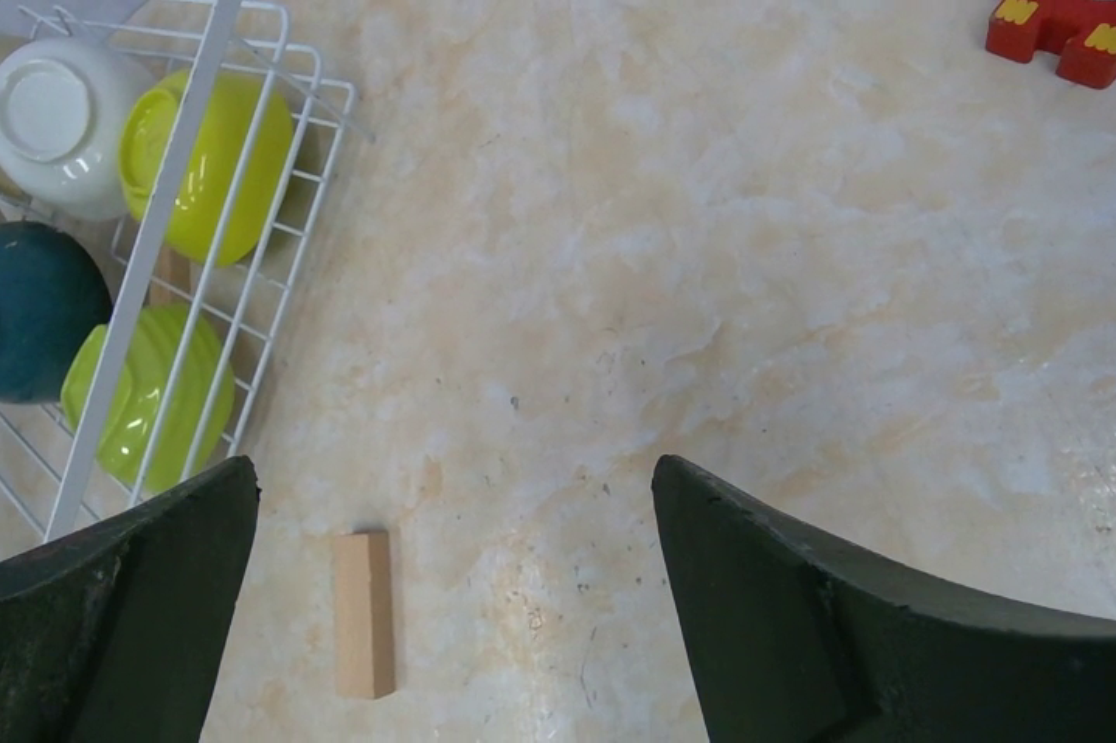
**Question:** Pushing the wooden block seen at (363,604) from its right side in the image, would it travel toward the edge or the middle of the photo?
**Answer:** the edge

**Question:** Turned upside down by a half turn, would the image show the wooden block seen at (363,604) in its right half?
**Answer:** yes

